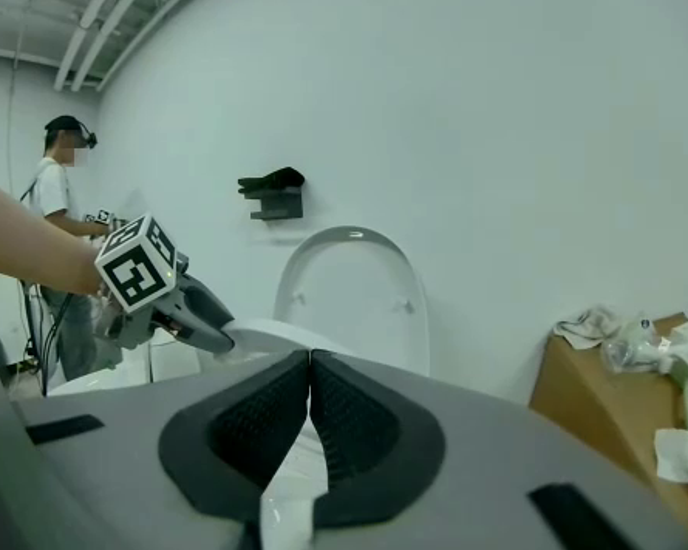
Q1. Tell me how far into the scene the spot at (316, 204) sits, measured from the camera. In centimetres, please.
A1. about 69.7 centimetres

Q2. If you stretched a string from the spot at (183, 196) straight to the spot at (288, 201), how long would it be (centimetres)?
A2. about 64.6 centimetres

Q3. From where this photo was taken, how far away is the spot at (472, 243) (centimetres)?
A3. about 58.1 centimetres

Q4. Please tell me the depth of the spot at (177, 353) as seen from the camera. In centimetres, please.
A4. about 73.3 centimetres

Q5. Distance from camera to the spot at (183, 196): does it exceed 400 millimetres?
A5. yes

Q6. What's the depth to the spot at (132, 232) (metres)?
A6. about 0.180 metres

